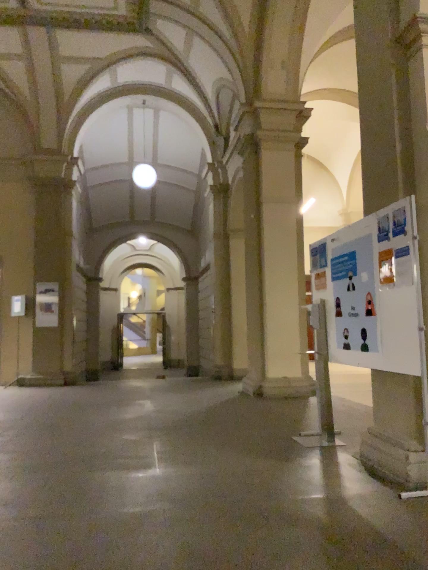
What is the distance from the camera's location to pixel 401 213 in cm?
339

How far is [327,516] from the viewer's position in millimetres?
2691

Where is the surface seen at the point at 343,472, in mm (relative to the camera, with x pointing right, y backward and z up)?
(951, -3479, -1414)

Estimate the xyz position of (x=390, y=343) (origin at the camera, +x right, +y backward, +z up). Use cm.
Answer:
(132, -354, -48)

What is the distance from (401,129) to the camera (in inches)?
139

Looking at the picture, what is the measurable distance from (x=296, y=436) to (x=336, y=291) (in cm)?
147

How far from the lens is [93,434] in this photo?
4777mm

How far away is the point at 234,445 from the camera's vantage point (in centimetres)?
430

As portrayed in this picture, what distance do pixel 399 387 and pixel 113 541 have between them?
7.35 ft

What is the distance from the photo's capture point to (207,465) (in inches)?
146

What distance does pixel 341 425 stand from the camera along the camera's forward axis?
4.91m

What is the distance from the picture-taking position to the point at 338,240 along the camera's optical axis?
428 centimetres

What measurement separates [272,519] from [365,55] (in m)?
3.57

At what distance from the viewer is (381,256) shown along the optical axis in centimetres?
356

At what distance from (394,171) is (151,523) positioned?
2.87 m

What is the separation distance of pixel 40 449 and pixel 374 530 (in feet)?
9.72

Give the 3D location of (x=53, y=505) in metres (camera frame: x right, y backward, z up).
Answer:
(-0.98, -2.94, -1.40)
